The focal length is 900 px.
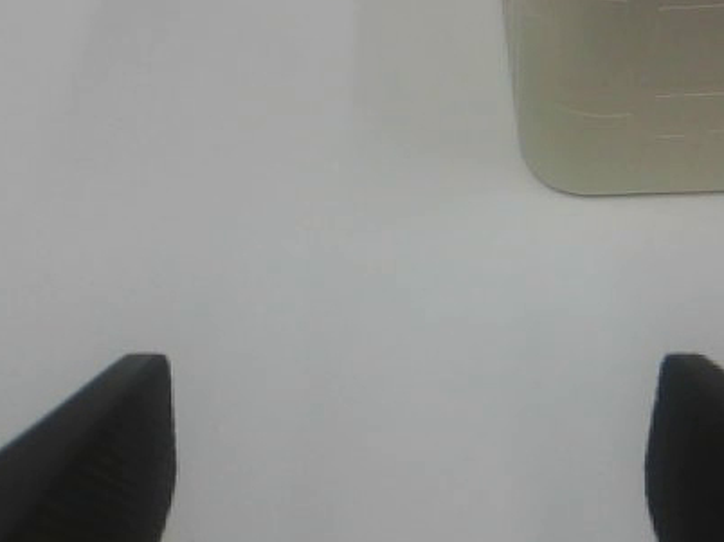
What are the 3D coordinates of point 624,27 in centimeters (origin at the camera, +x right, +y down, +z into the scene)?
(10.0, -9.2, 33.3)

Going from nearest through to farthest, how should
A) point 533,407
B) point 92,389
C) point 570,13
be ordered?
point 92,389 < point 570,13 < point 533,407

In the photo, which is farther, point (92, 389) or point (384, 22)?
point (384, 22)

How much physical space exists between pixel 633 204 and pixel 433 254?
0.10 m

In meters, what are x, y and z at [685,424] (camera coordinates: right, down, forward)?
(0.039, 0.018, 0.109)

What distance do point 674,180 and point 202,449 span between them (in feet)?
0.80

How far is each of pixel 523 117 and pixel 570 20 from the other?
0.09m

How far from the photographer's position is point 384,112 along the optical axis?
47.4 centimetres

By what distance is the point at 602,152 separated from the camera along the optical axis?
0.40 meters

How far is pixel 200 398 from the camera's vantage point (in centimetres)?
39.0

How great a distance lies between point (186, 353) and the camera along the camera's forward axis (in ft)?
1.32

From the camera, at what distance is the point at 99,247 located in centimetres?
43.7

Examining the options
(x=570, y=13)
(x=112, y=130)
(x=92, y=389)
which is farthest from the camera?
(x=112, y=130)

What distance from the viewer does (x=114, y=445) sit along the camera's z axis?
10.1 centimetres

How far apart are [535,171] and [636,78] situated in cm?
9.2

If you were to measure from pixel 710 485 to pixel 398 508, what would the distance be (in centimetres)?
26.5

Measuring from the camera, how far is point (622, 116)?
1.240 ft

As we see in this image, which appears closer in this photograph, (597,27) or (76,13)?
(597,27)

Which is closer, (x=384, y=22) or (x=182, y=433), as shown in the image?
(x=182, y=433)

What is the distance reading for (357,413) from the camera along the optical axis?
0.38m

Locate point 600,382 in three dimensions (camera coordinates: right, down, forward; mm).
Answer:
(100, 47, 380)

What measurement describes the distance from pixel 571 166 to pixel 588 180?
0.044ft

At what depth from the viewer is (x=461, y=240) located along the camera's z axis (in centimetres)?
42.5
